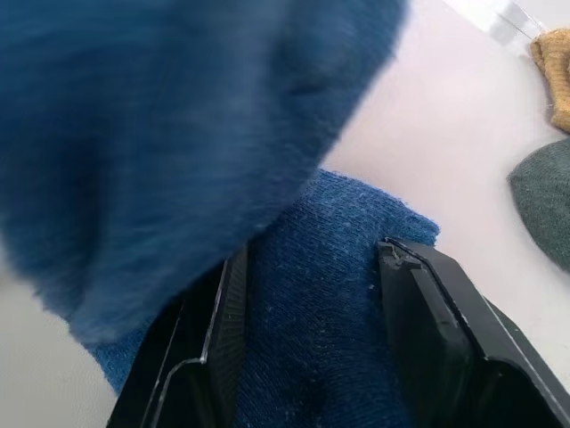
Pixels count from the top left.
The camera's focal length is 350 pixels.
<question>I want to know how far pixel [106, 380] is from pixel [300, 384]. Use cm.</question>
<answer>4.4</answer>
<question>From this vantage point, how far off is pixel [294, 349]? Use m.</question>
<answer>0.081</answer>
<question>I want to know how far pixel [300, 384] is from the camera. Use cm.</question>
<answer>7.9</answer>
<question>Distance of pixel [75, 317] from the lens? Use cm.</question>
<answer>6.8</answer>
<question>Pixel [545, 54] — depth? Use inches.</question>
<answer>8.1</answer>
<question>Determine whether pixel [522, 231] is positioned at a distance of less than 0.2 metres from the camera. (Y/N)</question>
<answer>Y</answer>
